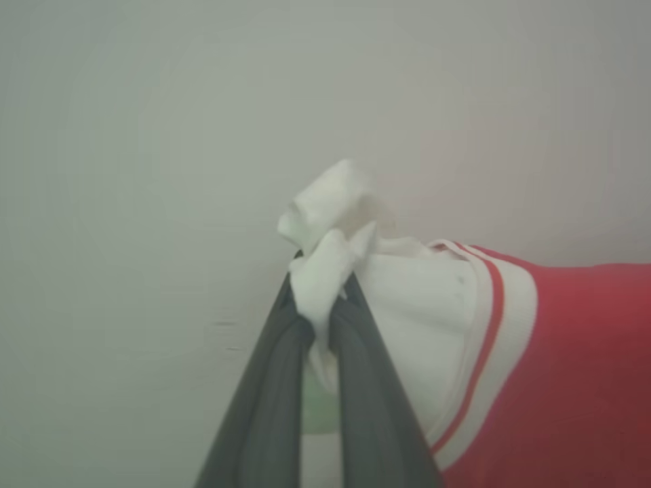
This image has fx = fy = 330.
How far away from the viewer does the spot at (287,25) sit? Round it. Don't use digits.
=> twenty-four centimetres
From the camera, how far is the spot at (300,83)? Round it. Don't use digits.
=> twenty-five centimetres
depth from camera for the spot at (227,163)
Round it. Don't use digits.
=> twenty-six centimetres
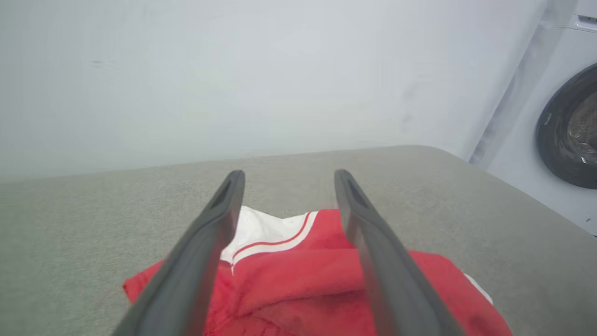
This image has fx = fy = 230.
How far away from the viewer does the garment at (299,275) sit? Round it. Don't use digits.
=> eighteen centimetres
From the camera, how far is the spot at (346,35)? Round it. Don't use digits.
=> fifty-eight centimetres
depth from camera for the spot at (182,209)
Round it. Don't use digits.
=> thirty centimetres
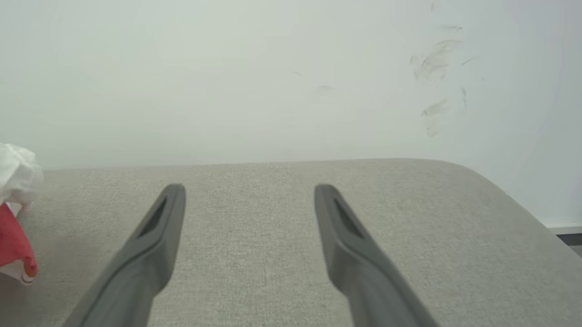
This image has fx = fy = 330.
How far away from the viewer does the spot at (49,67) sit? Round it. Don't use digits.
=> fifty-three centimetres
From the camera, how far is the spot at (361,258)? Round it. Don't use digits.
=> eight centimetres
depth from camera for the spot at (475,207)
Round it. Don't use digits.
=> forty-one centimetres
